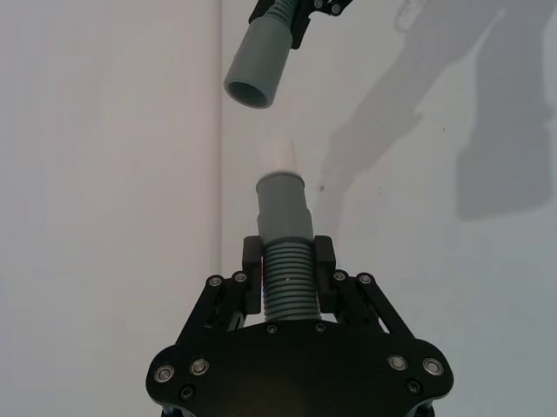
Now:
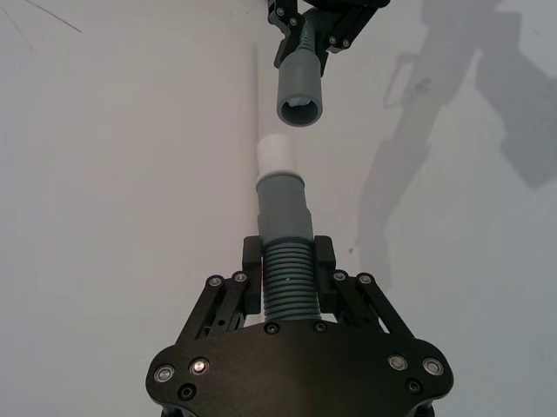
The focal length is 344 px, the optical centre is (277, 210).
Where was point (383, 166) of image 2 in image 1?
[368, 91]
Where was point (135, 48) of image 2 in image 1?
out of view
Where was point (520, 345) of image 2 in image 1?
[498, 300]
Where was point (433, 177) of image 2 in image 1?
[425, 109]
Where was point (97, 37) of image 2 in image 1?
out of view
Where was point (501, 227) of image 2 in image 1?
[495, 172]
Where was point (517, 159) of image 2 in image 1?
[525, 94]
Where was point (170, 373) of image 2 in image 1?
on the gripper
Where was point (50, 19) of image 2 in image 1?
out of view
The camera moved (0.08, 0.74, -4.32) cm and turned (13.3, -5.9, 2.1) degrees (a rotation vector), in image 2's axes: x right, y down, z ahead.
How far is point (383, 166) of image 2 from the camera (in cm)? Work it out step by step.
In image 1: (368, 91)
Lens distortion: small
Without the rotation = (368, 91) rotated by (-13.3, 5.9, -2.1) degrees = (398, 169)
Disparity in x = 398 − 383 = 15 px
Pixels from centre = 398 − 277 = 121 px
Depth = (focal length × move right − pixels from centre × move ahead) ÷ disparity = (344 × 0.08 − 121 × (-4.32)) ÷ 15 = (27.52 − (-522.72)) ÷ 15 = 550.24 ÷ 15 = 36.7 cm
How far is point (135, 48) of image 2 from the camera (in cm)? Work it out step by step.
In image 1: out of view, so can't triangulate
Estimated depth ≈ 41.2 cm
